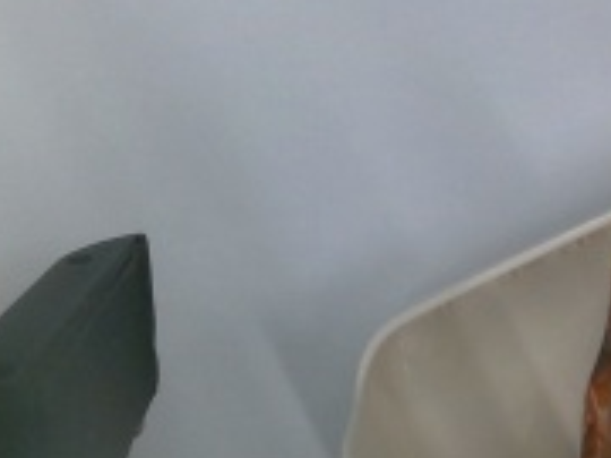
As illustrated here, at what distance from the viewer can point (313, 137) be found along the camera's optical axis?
0.272m

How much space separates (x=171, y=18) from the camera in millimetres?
274

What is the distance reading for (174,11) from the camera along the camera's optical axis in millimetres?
274

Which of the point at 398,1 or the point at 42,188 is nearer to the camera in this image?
the point at 398,1

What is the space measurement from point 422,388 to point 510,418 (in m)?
0.035

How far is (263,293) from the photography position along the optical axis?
280 mm

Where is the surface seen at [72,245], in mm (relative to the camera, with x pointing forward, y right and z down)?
(288, -89, 7)

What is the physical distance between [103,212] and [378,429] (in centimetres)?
13.2

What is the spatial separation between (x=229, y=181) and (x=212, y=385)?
79mm

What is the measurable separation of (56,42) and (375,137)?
125 mm

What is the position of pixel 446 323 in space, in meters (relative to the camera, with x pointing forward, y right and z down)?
(0.270, 0.052, 0.035)

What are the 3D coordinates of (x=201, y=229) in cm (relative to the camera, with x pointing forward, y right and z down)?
(28.1, -3.8, 0.0)

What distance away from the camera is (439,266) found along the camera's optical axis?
0.271m

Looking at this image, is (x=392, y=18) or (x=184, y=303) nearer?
(x=392, y=18)

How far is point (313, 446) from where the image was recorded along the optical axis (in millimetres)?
283

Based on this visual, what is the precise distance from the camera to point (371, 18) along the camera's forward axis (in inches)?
10.43

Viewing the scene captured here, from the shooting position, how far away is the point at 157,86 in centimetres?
27.8

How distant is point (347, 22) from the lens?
0.266 metres

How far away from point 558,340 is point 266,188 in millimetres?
121

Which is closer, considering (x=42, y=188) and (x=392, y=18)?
(x=392, y=18)

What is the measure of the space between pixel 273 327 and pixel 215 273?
1.18 inches
